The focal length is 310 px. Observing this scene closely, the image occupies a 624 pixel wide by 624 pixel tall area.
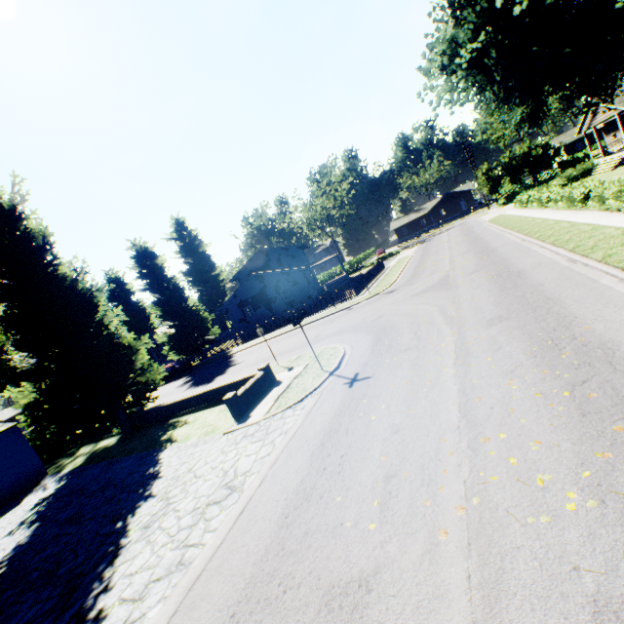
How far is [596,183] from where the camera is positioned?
18281mm

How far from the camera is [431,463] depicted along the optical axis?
527cm

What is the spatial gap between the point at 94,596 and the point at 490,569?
7.18m

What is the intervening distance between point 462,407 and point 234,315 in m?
34.0

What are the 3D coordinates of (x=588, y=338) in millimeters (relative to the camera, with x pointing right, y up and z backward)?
(5797, -562, -6543)

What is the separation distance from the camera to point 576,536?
3.34 meters

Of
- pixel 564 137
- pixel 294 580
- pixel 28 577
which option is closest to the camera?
pixel 294 580

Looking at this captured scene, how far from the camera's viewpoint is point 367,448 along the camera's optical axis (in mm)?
6441

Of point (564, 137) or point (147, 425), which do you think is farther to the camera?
point (564, 137)

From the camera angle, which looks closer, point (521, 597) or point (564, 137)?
point (521, 597)

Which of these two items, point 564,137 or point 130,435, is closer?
point 130,435

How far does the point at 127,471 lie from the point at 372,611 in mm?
12006

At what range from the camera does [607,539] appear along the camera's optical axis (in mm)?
3195

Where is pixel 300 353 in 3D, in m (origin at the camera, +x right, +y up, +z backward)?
(-0.63, -2.32, -17.50)

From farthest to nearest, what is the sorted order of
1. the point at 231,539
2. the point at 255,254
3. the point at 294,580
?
the point at 255,254 → the point at 231,539 → the point at 294,580

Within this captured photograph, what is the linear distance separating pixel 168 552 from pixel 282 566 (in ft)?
9.73

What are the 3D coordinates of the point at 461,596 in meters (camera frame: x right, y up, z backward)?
(1.59, -3.02, -3.32)

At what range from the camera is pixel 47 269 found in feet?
50.1

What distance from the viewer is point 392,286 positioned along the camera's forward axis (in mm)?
24594

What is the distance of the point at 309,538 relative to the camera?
4.95 m

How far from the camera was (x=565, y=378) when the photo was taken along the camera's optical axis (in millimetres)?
5723

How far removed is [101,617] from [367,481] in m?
5.08

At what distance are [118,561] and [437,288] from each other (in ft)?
54.1
